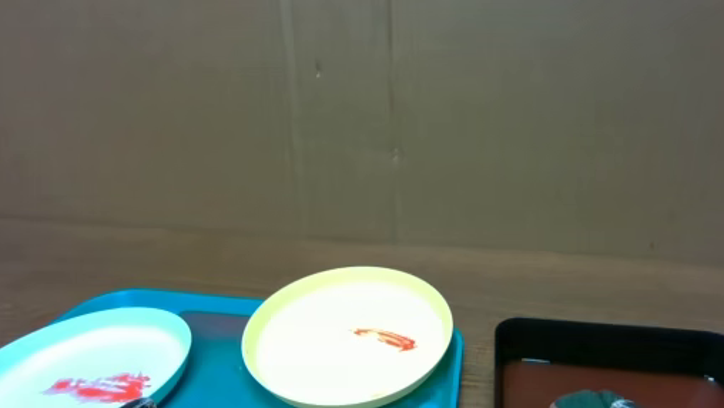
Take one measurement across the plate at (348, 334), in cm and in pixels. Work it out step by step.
Actual span ≈ 18.3 cm
Edge pixels: (246, 365), (451, 314)
Apparent span = √((451 − 246)² + (365 − 314)²) = 211 px
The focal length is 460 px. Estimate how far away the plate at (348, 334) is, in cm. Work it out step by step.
Distance = focal length × actual span ÷ apparent span = 460 × 18.3 ÷ 211 = 39.9 cm
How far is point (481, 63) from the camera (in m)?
0.550
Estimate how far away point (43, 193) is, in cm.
82.6
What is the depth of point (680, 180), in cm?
53.6
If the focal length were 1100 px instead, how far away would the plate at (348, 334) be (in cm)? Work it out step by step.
Distance = focal length × actual span ÷ apparent span = 1100 × 18.3 ÷ 211 = 95.4 cm
